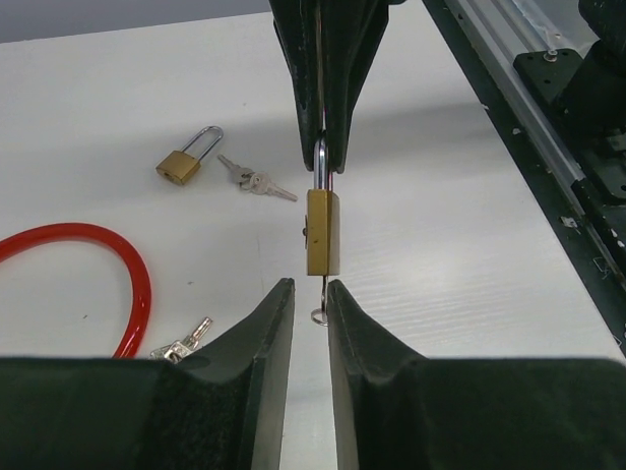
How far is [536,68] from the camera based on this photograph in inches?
16.13

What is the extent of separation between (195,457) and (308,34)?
130 mm

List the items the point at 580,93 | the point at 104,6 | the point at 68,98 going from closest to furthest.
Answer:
the point at 580,93 → the point at 68,98 → the point at 104,6

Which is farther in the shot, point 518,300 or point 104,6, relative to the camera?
point 104,6

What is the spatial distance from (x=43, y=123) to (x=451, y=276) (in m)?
0.42

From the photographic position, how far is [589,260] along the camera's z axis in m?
0.32

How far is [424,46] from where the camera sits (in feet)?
1.49

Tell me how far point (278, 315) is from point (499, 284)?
0.793 feet

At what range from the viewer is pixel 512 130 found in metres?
0.40

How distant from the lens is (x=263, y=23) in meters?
0.49

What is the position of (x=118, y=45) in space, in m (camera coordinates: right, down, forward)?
(-0.233, -0.227, 0.472)

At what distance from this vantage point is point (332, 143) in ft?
0.50

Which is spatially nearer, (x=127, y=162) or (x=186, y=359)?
(x=186, y=359)

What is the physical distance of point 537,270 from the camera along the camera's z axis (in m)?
0.30

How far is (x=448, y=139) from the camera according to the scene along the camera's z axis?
0.38 m

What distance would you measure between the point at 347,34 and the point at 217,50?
1.243 feet

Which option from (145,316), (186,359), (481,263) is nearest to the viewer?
(186,359)

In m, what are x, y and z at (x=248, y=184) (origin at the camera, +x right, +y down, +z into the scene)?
(-0.056, -0.044, 0.348)

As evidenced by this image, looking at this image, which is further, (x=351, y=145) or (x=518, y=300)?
(x=351, y=145)

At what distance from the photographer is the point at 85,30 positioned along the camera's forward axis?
1.751 ft

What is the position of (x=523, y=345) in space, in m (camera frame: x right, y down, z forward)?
(0.147, 0.077, 0.270)

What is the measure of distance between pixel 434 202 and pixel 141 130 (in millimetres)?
290

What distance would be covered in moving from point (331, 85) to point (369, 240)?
0.19 meters
